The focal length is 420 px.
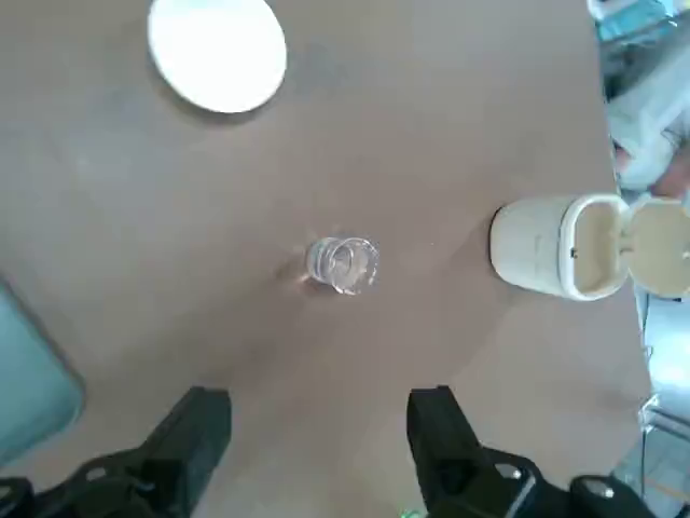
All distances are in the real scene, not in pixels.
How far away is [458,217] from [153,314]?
0.402 metres

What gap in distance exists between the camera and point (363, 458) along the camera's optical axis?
1.809 feet

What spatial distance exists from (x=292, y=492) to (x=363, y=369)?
17.2 centimetres

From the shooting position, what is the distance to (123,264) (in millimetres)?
399

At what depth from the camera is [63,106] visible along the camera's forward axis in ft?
1.196

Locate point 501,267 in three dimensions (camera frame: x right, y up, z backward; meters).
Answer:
(0.219, -0.005, -0.595)

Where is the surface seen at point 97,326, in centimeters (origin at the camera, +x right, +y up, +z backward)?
(-23.9, -6.0, -39.5)

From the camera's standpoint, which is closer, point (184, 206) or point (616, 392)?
point (184, 206)

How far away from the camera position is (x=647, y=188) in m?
1.155

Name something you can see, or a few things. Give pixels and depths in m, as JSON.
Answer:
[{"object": "measuring cup", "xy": [342, 264], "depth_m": 0.502}]

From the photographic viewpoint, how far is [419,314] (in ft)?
1.863

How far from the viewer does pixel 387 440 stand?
1.857 ft

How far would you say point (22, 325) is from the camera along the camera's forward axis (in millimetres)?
358

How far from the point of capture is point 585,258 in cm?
56.1

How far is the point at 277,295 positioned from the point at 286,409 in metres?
0.139

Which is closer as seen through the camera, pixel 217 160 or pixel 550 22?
pixel 217 160

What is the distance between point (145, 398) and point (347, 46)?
0.443m

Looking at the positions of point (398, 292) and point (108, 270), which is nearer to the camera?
point (108, 270)
